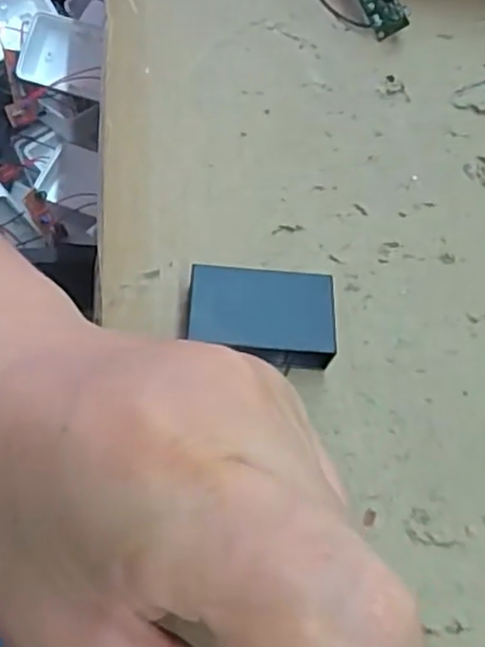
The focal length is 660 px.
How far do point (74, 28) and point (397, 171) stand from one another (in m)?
0.339

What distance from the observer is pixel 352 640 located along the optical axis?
0.093 m

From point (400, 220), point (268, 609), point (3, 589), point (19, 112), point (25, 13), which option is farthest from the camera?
point (25, 13)

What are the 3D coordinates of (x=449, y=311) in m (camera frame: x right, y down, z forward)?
(0.074, -0.006, 0.247)

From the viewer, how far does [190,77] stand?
274mm

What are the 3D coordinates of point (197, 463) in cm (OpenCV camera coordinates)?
(-0.7, 2.0, 10.1)

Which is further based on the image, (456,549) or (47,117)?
(47,117)

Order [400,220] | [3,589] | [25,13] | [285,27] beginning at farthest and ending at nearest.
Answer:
[25,13] → [285,27] → [400,220] → [3,589]

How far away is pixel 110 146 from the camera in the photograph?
0.257 metres

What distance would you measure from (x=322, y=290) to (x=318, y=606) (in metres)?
0.143

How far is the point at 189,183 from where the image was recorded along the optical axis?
0.254m

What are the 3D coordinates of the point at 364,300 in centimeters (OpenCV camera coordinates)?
(4.4, -1.0, 24.5)

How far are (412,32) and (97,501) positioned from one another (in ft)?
0.891

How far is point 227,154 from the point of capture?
0.261 m

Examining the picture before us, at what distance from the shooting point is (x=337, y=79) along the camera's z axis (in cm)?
28.3

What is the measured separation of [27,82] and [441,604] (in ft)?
1.468

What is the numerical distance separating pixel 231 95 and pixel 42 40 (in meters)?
0.301

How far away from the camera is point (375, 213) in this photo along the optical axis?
0.259 m

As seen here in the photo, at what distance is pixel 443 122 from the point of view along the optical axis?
280 mm

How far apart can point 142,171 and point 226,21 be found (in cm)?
9.3

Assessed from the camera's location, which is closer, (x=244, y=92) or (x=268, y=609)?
(x=268, y=609)

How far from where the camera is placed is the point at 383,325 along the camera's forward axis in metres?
0.243

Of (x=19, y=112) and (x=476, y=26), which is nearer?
(x=476, y=26)
